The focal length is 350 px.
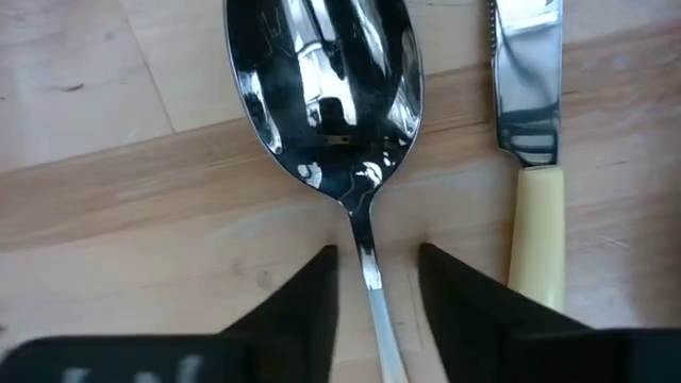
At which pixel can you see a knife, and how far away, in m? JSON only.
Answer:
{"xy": [529, 96], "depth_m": 0.084}

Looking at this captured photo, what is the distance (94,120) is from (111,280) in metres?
0.056

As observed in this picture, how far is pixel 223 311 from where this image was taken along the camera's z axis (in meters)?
0.121

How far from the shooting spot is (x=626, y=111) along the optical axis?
0.086m

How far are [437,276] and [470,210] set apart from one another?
0.078 ft

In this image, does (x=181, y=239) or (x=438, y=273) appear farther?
(x=181, y=239)

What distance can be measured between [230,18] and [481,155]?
2.78 inches

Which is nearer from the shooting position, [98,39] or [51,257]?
[98,39]

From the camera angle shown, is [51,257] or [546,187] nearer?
[546,187]

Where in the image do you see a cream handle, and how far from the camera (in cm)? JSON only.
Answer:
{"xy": [532, 230], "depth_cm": 9.5}

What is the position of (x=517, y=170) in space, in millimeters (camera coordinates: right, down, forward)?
(48, -7, 94)

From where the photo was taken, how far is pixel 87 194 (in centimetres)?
10.3

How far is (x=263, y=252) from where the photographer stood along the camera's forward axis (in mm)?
109

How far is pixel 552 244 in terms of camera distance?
95 mm

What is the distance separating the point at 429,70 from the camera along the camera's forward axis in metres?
0.085

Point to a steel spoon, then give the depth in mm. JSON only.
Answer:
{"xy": [324, 96], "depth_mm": 79}

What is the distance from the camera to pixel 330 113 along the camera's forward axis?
81 millimetres

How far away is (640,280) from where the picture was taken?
106 millimetres

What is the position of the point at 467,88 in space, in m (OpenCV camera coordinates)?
(0.032, -0.027, 0.087)
